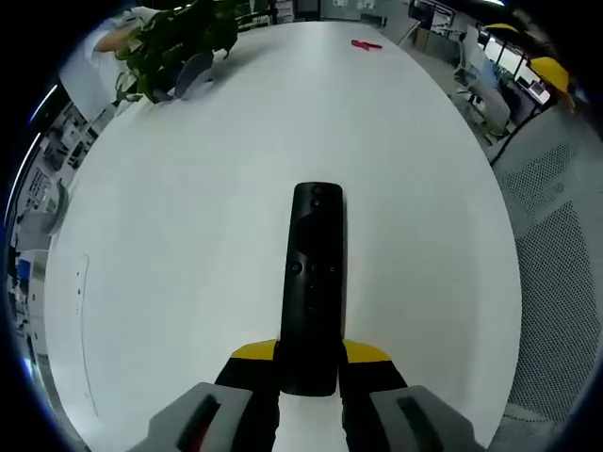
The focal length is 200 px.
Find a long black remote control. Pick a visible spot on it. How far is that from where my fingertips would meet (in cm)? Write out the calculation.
Where the fingertips would meet: at (308, 318), depth ≈ 12.4 cm
Long black remote control: at (308, 348), depth ≈ 10.1 cm
Ahead = object depth - fingertip depth = 10.1 - 12.4 = -2.3 cm
Right of the fingertips ≈ 0.1 cm
Down from the fingertips ≈ 1.0 cm
Distance = sqrt(ahead^2 + right^2 + down^2) = sqrt((-2.3)^2 + 0.1^2 + 1.0^2) = 2.5 cm
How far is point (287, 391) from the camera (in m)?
0.093
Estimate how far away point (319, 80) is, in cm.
23.7
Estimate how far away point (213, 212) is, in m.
0.161
